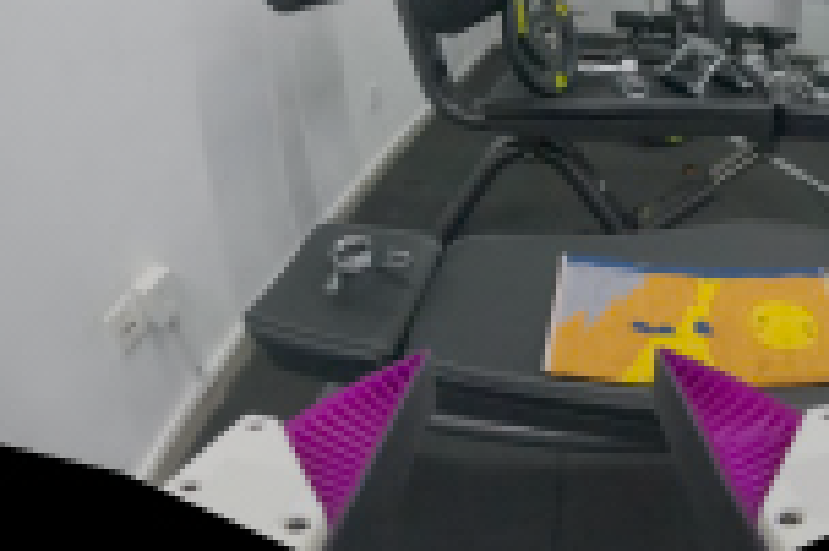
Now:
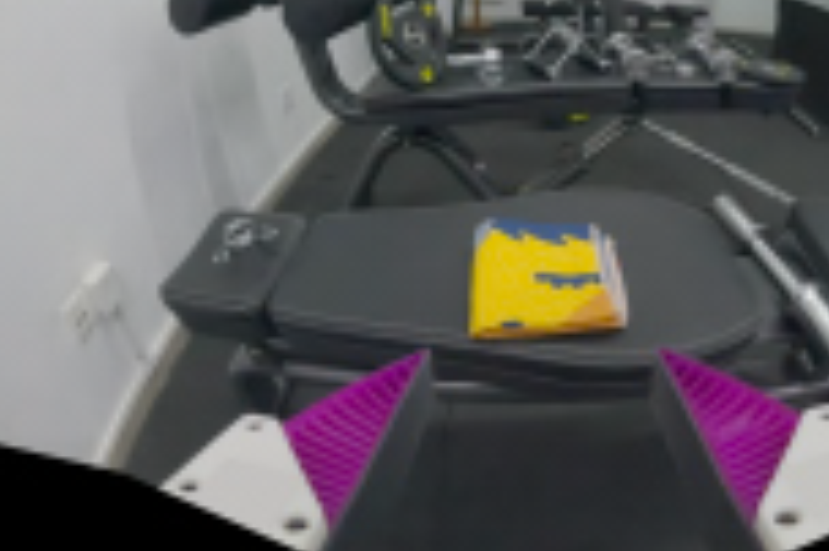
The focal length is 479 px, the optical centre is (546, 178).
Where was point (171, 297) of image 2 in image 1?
[261, 329]
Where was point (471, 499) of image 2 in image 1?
[590, 549]
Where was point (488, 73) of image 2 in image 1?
[629, 85]
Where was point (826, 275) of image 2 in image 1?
out of view
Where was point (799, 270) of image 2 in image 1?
out of view
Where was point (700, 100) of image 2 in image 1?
out of view
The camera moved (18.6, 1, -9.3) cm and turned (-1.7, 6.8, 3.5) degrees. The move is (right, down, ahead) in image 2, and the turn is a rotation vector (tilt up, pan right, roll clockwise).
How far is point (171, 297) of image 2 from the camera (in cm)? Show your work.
In image 1: (261, 329)
Lens distortion: too large to triangulate
Estimated depth ≈ 53.8 cm
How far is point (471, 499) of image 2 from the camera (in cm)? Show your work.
In image 1: (590, 549)
Lens distortion: too large to triangulate
Estimated depth ≈ 77.4 cm
